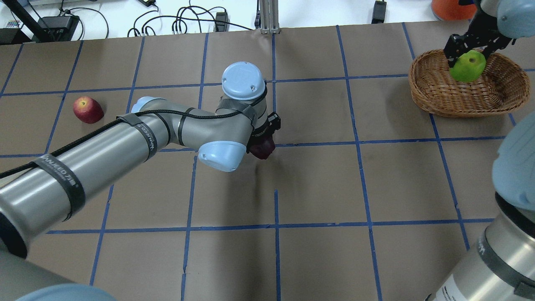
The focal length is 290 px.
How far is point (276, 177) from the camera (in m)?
0.842
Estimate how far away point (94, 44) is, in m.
1.104
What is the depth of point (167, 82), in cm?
100.3
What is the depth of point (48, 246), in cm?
79.9
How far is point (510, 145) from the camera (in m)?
0.316
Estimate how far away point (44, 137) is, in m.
0.944
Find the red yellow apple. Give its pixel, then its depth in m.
(88, 110), 0.908 m
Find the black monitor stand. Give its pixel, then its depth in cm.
(54, 28), 122.7 cm
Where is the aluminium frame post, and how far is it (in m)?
(269, 22), 1.022 m
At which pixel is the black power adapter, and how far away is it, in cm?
(379, 10), 115.8 cm
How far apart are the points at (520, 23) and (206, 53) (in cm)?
86.3
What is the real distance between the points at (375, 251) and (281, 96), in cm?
53.4
